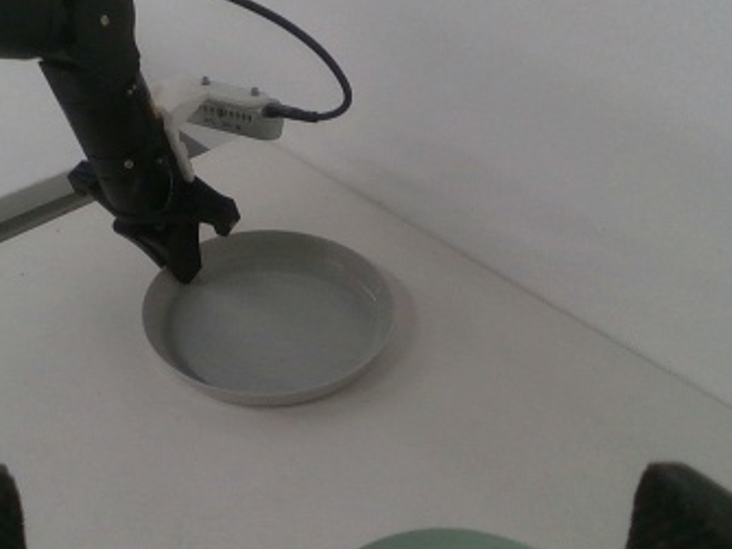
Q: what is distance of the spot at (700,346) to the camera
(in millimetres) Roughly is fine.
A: 688 millimetres
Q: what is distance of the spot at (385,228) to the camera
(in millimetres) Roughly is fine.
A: 838 millimetres
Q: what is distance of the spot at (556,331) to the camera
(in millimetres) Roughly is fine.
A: 746 millimetres
